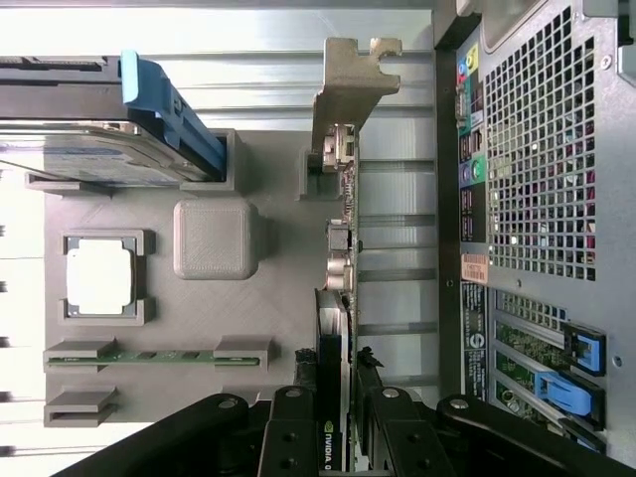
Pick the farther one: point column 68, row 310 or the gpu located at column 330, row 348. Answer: point column 68, row 310
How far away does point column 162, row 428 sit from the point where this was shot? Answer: 8.9 cm
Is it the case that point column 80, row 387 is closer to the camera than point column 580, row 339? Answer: no
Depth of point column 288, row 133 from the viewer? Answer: 27.9 cm
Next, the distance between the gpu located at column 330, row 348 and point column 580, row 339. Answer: 9.8 cm
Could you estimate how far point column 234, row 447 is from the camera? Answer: 9.7 cm
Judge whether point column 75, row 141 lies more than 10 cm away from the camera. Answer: yes
